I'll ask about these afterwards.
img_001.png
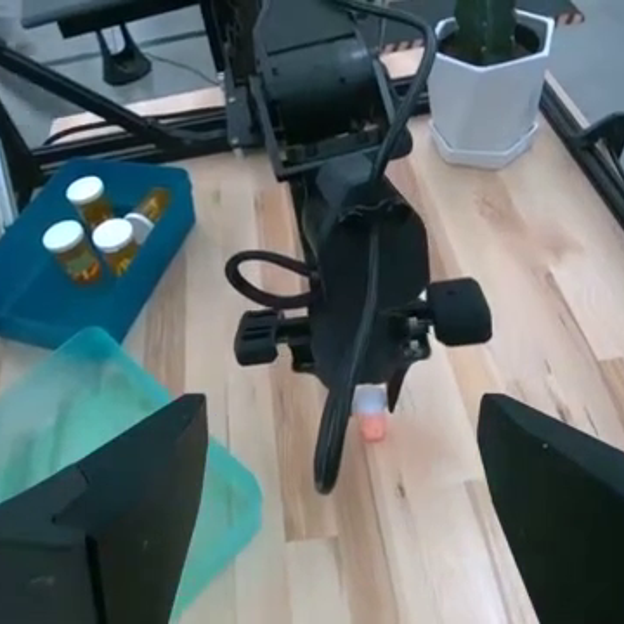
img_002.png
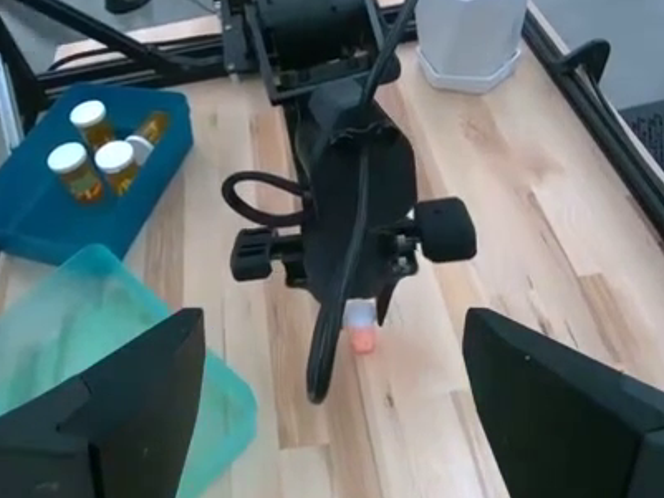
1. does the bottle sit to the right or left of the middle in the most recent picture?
left
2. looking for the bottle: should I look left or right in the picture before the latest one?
left
